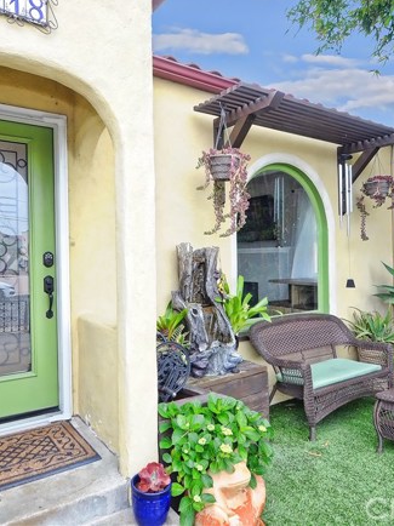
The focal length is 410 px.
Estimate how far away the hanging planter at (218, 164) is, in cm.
380.5
